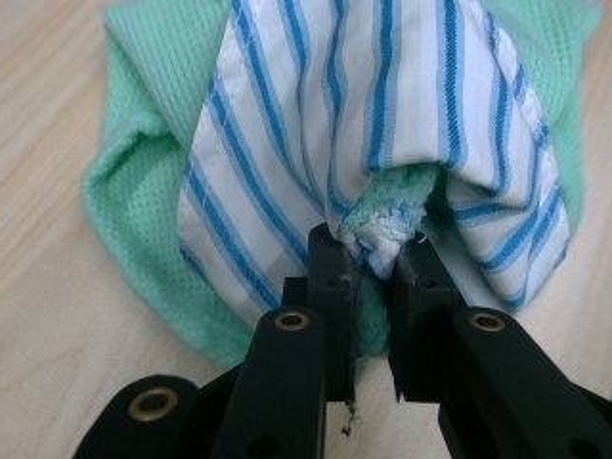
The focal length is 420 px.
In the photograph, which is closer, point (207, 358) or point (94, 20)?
point (207, 358)

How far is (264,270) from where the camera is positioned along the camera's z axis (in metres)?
0.102

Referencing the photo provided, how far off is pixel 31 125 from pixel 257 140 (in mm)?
94

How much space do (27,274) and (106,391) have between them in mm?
44

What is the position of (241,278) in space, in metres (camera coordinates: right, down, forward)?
(-0.016, 0.012, 0.103)

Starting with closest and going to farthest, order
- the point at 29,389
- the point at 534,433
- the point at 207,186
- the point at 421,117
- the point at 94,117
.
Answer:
the point at 534,433 → the point at 421,117 → the point at 207,186 → the point at 29,389 → the point at 94,117

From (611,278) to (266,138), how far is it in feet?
0.402

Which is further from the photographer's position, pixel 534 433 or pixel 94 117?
pixel 94 117

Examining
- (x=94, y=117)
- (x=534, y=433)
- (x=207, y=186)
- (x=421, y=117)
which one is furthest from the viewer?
(x=94, y=117)

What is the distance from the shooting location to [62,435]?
4.68 inches

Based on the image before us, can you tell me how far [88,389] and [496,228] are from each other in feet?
0.388

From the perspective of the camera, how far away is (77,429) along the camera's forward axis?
0.119 m

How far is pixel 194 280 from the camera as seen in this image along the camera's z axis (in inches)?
4.46

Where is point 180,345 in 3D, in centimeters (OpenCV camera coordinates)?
(-3.6, 3.3, 12.2)

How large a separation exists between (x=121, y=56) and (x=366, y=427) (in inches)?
5.68

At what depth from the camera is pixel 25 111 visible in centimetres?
14.7

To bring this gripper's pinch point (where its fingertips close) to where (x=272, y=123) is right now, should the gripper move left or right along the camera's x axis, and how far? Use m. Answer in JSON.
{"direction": "left", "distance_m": 0.023}

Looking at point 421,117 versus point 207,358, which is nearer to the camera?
point 421,117

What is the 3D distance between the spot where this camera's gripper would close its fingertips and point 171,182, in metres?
0.058

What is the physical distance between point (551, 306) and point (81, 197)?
15.7cm

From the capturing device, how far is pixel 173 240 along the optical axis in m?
0.116

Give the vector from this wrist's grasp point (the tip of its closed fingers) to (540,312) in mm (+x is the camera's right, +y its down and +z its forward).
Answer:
(60, 19, 17)

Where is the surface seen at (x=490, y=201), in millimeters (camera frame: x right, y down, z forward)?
(38, -6, 82)

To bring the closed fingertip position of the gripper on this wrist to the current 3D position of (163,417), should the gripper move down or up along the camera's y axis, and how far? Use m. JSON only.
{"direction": "down", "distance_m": 0.017}

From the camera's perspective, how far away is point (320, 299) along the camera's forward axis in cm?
7.7

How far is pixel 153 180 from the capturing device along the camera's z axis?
0.398 ft

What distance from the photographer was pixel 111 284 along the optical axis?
131 mm
